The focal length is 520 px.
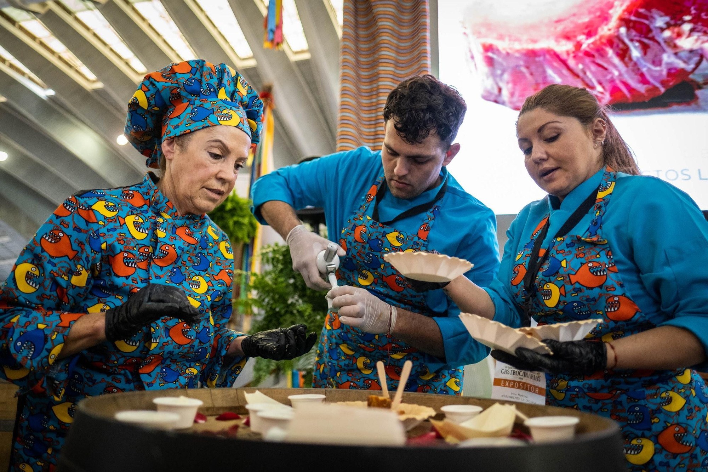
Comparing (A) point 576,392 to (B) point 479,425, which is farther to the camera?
(A) point 576,392

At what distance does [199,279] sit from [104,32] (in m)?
7.68

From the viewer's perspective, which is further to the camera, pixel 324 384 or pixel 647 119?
pixel 647 119

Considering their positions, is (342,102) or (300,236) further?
(342,102)

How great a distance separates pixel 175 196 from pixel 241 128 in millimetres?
306

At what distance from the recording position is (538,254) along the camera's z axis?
1526 mm

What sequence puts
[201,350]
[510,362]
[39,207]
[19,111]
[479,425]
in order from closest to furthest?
[479,425], [510,362], [201,350], [39,207], [19,111]

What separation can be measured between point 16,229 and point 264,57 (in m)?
4.09

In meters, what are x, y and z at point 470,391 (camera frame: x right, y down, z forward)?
(0.81, 1.08, 3.62)

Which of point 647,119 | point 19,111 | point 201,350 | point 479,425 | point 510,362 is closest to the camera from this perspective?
point 479,425

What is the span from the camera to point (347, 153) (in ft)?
6.88

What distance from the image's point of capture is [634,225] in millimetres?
1366

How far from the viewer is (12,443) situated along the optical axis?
4.63ft

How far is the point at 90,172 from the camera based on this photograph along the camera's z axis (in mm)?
7082

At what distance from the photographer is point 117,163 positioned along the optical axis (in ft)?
25.4

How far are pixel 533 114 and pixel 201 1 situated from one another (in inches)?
254

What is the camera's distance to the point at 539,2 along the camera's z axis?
3818mm

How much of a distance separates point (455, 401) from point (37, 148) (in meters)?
5.89

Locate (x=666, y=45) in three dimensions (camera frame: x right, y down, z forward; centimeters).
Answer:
(218, -133, 363)

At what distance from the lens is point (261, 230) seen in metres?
6.72

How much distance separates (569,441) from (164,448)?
0.53 meters

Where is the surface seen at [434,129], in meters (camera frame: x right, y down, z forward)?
(0.27, -0.35, 1.74)

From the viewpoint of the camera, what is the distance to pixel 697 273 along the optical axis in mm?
1247
